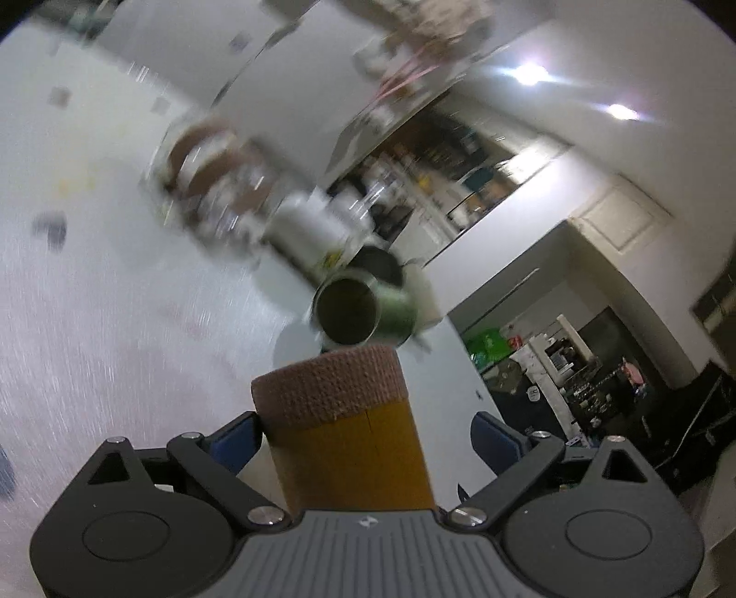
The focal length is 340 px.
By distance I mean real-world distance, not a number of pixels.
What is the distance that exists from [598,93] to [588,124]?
0.332 metres

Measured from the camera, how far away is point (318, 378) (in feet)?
0.372

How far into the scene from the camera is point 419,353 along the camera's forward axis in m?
0.501

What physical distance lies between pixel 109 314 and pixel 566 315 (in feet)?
7.434

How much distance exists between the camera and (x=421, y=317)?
1.714 ft

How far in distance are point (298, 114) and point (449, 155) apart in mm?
2542

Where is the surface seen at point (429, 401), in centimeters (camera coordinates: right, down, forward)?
(7.7, 8.1, 41.6)

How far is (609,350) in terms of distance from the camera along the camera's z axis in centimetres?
165.5

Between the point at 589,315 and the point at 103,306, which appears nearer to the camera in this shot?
the point at 103,306

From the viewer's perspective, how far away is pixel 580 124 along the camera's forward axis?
1.424 meters

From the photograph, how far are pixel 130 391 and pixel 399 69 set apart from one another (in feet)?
4.202

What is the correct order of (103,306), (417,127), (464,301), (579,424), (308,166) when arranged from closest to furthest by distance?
(103,306)
(308,166)
(579,424)
(464,301)
(417,127)

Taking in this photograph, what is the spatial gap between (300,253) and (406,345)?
8.12 inches

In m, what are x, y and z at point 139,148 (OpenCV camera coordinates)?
(-0.234, -0.192, 0.255)

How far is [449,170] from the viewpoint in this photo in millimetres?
2994

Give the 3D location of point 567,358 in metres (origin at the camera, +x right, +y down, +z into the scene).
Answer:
(1.034, 0.115, 1.556)

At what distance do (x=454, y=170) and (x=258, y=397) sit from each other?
132.58 inches

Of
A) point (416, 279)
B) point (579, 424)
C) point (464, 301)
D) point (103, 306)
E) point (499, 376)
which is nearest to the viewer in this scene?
point (103, 306)

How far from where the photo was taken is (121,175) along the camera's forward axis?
0.699 ft

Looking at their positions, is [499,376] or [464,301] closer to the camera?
[499,376]

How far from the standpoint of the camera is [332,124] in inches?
41.83

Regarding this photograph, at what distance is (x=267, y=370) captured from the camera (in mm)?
228

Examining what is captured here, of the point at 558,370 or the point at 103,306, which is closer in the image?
the point at 103,306
